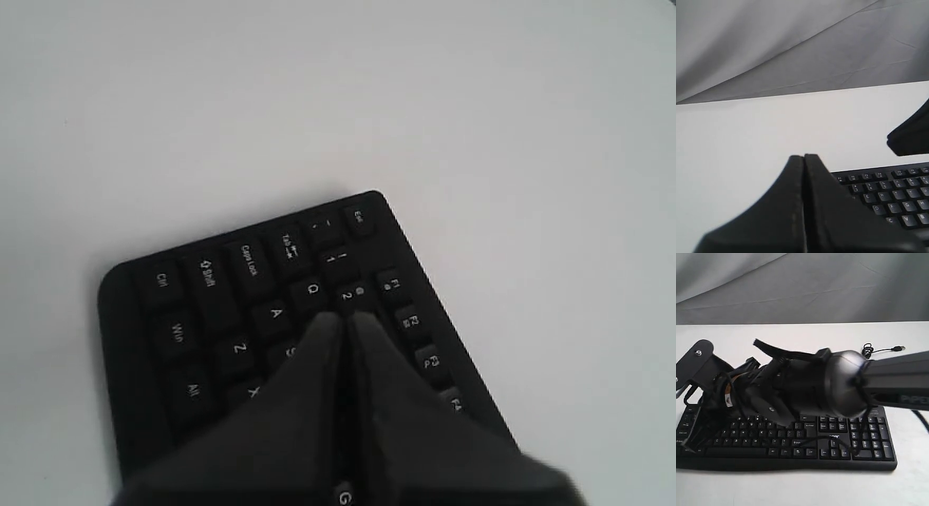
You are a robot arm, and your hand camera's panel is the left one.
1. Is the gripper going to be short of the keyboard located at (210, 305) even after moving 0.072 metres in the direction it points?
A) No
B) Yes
B
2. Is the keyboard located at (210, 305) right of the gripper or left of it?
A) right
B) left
B
